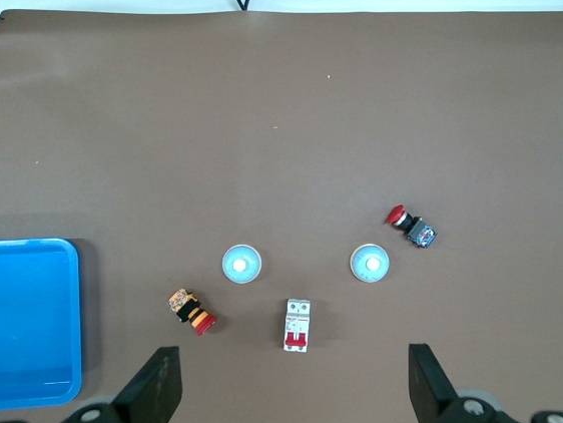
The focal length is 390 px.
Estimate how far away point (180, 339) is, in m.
0.641
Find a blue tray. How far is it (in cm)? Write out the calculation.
Location: (38, 270)
Opposite edges: (39, 239), (39, 405)
Size in the image = 405 - 239 = 166 px
Real size ≈ 25.9 cm
Distance = focal length × real size / size in the image = 390 × 25.9 / 166 = 60.8 cm
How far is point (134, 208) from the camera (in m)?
0.648
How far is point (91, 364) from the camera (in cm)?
63.4
